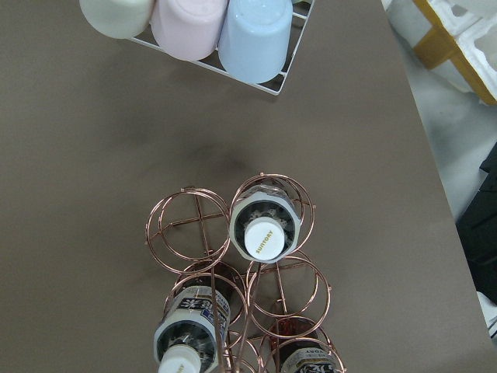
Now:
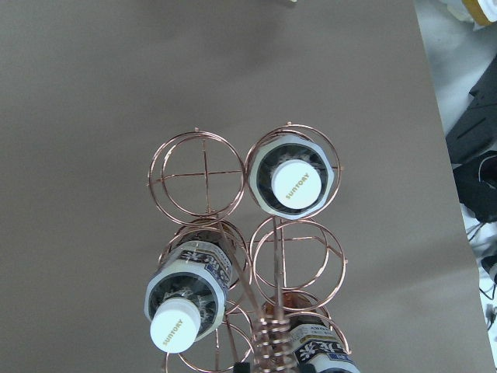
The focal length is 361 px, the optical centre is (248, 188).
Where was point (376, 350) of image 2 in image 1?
out of view
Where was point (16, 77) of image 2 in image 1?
out of view
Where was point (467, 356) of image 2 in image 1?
out of view
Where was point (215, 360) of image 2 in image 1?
out of view
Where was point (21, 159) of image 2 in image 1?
out of view
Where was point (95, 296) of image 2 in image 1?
out of view
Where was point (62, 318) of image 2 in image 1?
out of view
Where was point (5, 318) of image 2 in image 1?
out of view
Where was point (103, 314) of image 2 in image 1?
out of view
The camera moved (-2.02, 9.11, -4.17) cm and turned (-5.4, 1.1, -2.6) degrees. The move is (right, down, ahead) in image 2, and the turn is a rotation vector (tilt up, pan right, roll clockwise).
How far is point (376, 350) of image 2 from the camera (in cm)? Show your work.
In image 1: out of view, so can't triangulate
Estimated depth ≈ 55.2 cm
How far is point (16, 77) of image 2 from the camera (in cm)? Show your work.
In image 1: out of view, so can't triangulate
Estimated depth ≈ 50.4 cm
